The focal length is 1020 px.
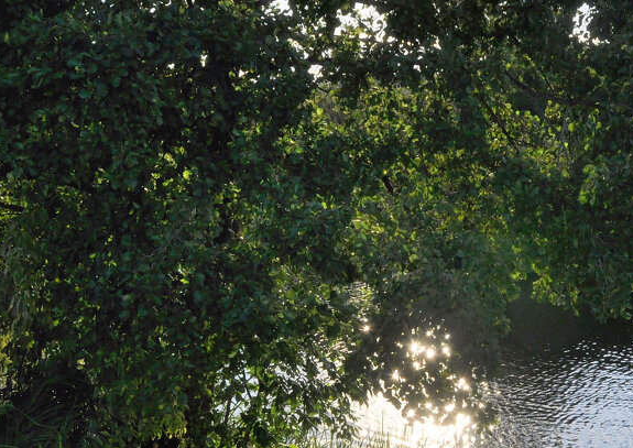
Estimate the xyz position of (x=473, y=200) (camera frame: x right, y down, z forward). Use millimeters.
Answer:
(1680, -248, 10855)

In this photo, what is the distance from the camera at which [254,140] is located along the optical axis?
882 centimetres

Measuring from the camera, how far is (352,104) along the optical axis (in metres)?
10.3

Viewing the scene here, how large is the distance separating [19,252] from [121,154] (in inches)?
44.9

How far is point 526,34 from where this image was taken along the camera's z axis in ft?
34.0

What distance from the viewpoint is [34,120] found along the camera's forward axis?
8246 mm

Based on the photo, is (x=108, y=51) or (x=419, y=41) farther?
(x=419, y=41)

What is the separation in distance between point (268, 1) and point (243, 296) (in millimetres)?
4555

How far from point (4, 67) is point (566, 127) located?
5315 mm

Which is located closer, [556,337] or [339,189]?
[339,189]

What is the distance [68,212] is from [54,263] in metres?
0.43

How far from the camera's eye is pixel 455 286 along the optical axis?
8616 mm

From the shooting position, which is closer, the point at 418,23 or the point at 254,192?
the point at 254,192

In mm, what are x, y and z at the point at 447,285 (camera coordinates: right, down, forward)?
(1114, 523, 8630)

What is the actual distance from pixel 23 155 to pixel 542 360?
20314 mm

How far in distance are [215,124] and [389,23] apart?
7.72ft

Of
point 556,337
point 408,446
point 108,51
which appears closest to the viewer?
point 108,51

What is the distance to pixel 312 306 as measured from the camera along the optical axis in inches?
324

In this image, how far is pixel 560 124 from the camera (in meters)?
10.7

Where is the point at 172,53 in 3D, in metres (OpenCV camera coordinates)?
(-1.13, -1.34, 8.33)

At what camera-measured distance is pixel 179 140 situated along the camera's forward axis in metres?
8.94

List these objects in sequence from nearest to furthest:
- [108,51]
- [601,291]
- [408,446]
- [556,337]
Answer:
1. [108,51]
2. [601,291]
3. [408,446]
4. [556,337]

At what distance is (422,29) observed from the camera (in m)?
10.3
